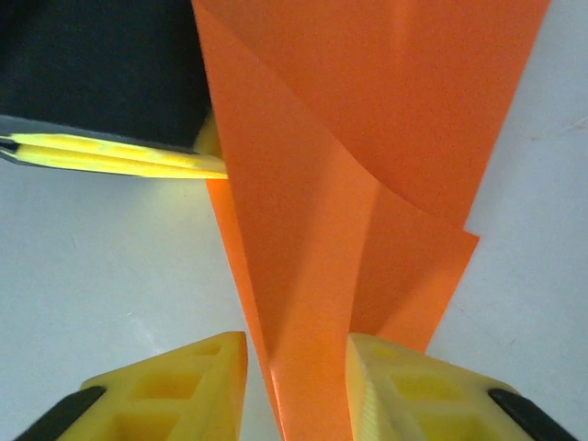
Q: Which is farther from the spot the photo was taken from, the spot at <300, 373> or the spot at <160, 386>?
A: The spot at <300, 373>, I'd say.
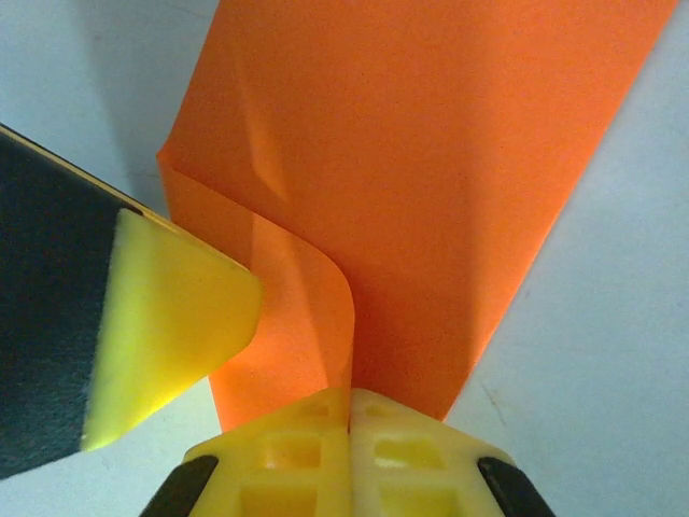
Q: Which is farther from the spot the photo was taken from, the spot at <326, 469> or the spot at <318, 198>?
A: The spot at <318, 198>, I'd say.
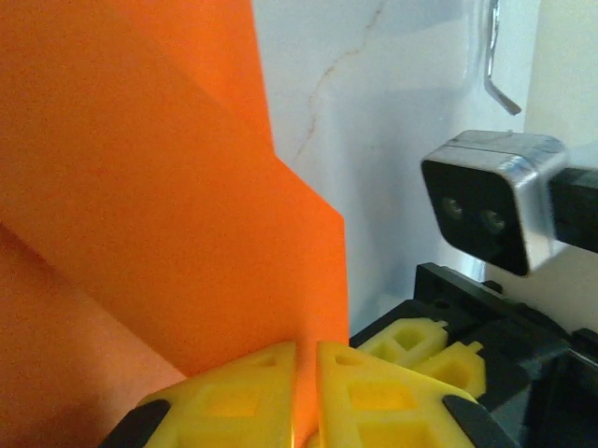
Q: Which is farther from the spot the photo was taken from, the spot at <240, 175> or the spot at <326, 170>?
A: The spot at <326, 170>, I'd say.
